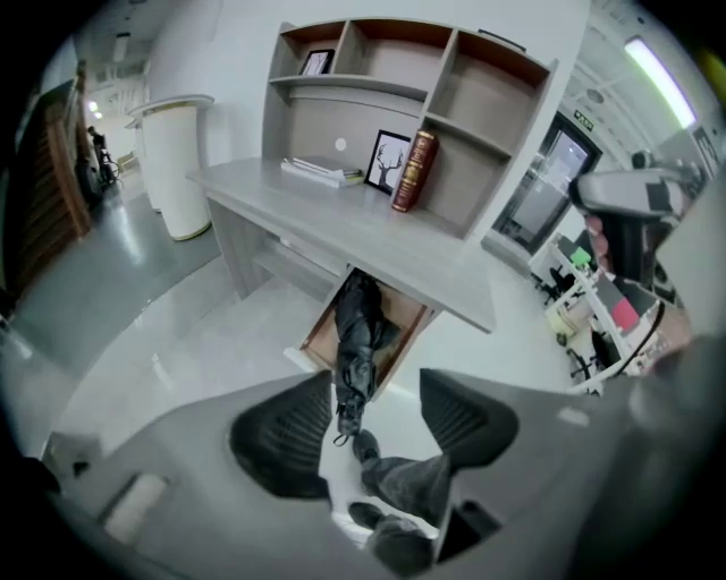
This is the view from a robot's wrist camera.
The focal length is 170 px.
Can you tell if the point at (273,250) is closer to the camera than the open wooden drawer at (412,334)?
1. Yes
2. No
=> 2.
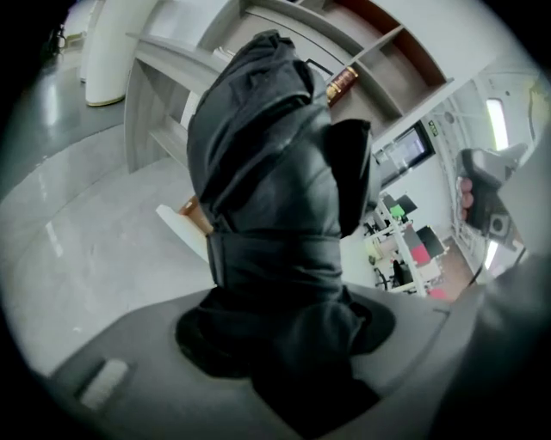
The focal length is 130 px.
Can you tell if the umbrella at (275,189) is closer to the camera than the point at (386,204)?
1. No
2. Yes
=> 2.
